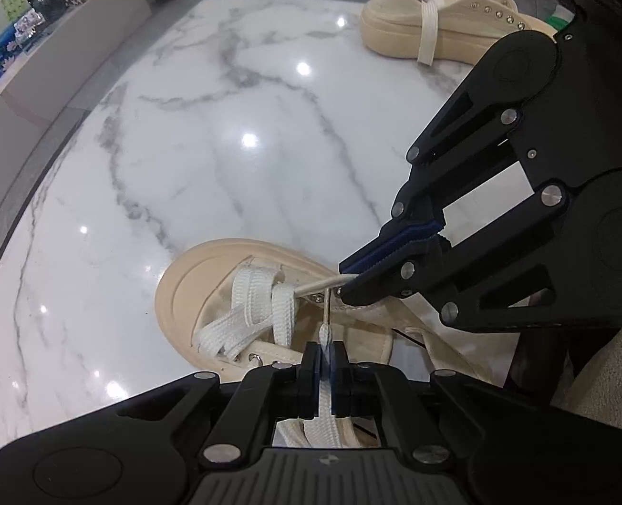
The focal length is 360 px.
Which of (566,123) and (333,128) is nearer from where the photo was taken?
(566,123)

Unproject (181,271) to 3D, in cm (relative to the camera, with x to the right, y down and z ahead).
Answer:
(-8.8, 1.2, 23.1)

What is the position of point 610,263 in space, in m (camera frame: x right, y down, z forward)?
(0.079, 0.002, 0.069)

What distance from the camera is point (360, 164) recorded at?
313 mm

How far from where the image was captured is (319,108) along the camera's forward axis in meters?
0.347

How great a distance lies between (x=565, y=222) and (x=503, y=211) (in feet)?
0.708

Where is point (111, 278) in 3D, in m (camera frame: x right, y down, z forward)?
(-0.196, 0.024, 0.310)

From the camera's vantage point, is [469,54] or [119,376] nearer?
[119,376]

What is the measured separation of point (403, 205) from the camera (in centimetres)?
14.9

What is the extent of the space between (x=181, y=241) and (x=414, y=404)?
27.5cm

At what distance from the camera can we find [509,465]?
46mm

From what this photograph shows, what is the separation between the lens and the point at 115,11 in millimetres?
1135

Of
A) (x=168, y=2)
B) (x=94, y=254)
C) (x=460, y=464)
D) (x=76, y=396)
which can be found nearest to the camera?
(x=460, y=464)

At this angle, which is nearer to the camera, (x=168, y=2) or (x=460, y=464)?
(x=460, y=464)

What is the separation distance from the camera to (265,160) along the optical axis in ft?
1.084

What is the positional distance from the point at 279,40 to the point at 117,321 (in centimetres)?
38.7

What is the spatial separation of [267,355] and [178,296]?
8.4cm

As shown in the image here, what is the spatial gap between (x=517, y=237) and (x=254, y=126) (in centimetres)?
30.8

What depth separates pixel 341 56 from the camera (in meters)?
0.377

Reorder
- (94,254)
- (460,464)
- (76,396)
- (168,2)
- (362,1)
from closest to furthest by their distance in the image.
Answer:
(460,464), (76,396), (94,254), (362,1), (168,2)

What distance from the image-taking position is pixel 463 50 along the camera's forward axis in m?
0.325

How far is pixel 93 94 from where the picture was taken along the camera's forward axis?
1140 mm

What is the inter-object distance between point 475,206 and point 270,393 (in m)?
0.253
